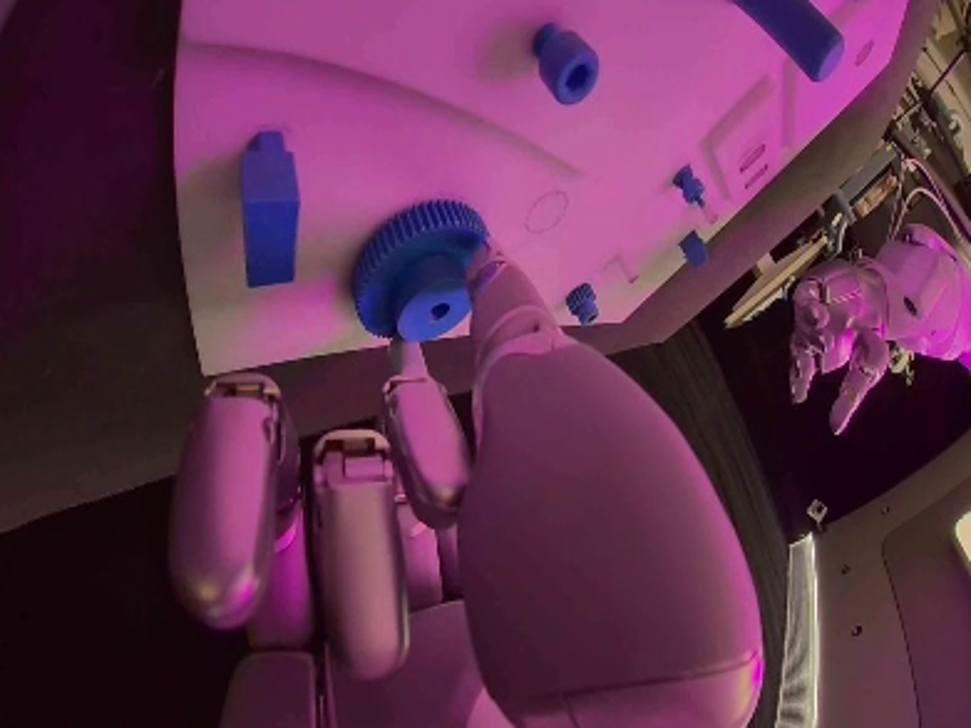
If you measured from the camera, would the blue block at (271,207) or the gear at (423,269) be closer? The blue block.
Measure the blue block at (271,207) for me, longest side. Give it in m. 0.03 metres.
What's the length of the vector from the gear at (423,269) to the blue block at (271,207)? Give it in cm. 6 centimetres.
